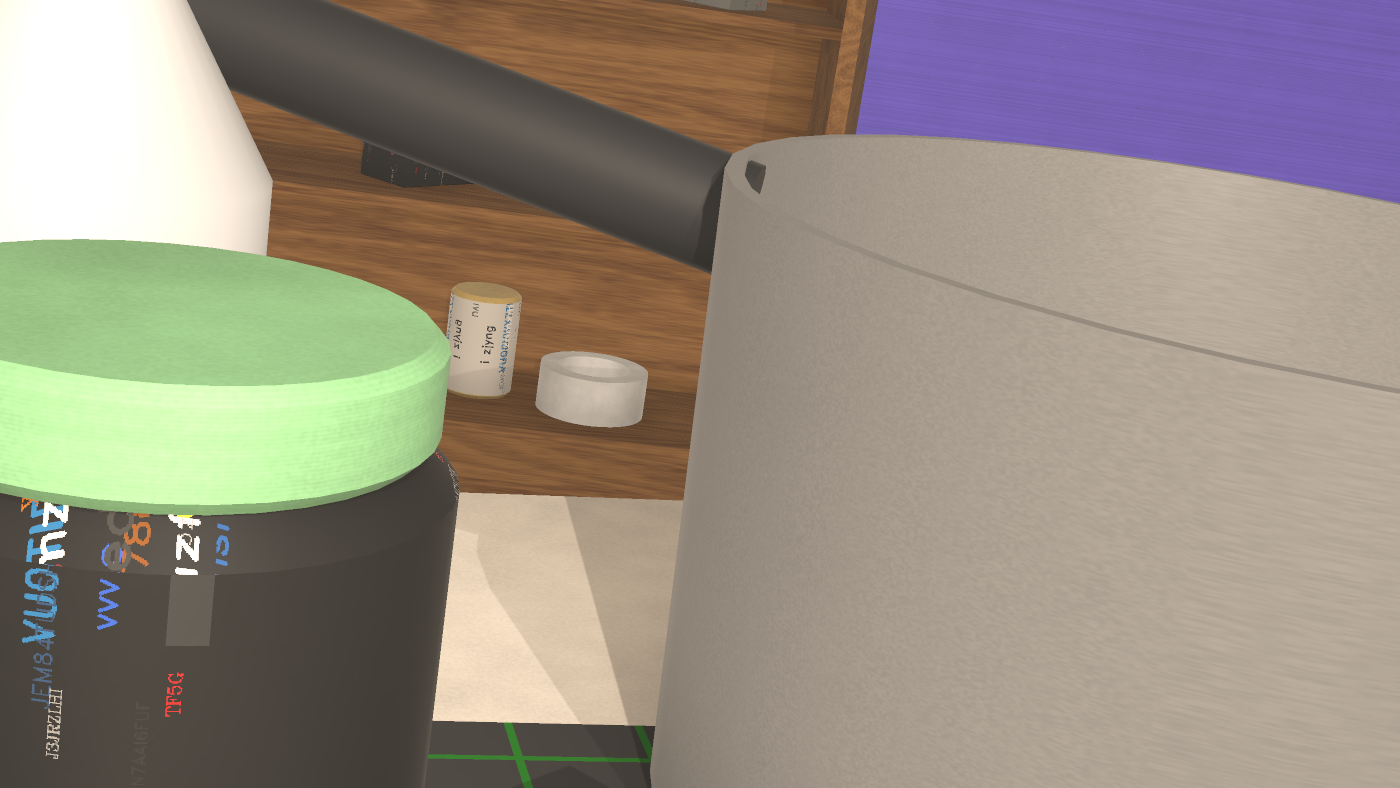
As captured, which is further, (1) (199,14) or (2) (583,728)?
(2) (583,728)

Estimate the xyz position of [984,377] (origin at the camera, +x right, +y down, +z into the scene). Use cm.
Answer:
(3.9, -0.2, 26.3)

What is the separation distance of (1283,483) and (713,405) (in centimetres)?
10.5

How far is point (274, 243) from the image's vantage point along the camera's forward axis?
209.7 centimetres

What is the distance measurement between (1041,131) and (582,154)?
7.740ft

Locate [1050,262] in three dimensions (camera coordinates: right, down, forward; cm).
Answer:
(7.8, -2.9, 43.2)

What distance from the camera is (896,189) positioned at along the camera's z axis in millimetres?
409

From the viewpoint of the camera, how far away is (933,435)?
0.27 metres

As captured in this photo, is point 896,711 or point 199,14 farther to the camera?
point 199,14

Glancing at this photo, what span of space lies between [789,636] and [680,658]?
0.04 m

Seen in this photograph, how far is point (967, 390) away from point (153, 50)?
12.7cm

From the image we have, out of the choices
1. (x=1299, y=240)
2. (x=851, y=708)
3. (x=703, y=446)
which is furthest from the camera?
(x=1299, y=240)

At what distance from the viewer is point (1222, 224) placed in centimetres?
43.1

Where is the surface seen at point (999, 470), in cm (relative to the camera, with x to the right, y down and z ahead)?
(4.1, 1.0, 26.4)

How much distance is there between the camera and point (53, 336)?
0.716 feet

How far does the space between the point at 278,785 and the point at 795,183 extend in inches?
7.56

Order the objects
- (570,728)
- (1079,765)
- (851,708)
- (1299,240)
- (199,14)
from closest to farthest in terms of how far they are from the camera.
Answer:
(1079,765) < (851,708) < (199,14) < (570,728) < (1299,240)

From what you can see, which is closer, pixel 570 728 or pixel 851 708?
pixel 851 708

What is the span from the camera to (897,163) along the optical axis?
0.41 meters

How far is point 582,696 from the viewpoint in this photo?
1.288 ft

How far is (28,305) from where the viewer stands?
9.01 inches

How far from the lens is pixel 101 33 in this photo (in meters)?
0.28

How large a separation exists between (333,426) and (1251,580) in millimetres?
120
